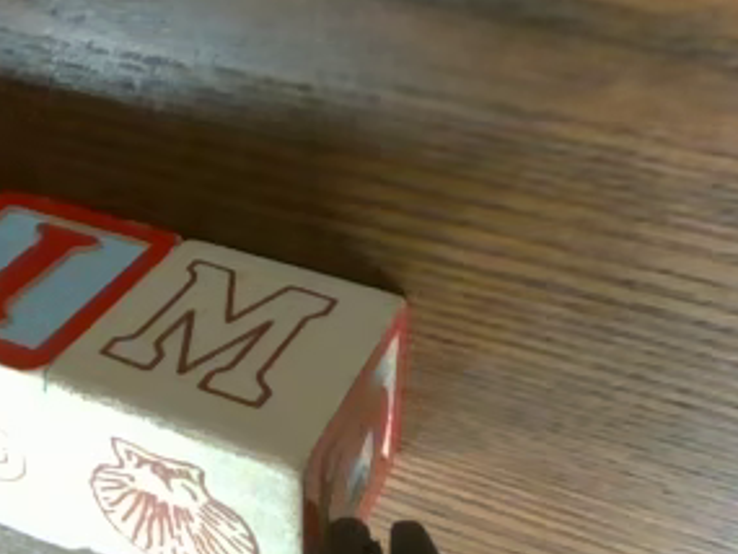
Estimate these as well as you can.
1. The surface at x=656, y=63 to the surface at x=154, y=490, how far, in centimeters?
6.7 centimeters
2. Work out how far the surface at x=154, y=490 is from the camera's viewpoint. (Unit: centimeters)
9.1 centimeters
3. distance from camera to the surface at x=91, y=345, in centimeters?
9.2 centimeters
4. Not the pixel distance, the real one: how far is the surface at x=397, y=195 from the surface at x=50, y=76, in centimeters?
4.7 centimeters
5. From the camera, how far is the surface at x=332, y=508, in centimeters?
9.3 centimeters
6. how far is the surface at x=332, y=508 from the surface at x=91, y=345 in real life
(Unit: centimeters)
3.2 centimeters
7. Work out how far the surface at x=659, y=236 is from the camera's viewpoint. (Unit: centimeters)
8.6 centimeters
